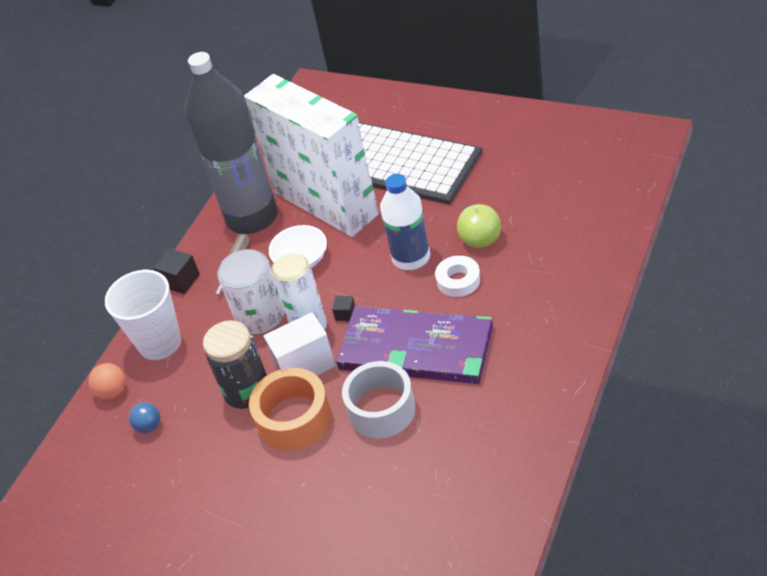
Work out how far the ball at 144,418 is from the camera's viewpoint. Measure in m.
1.52 metres
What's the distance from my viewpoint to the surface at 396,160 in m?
1.83 metres
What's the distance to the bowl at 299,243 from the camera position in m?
1.75 metres
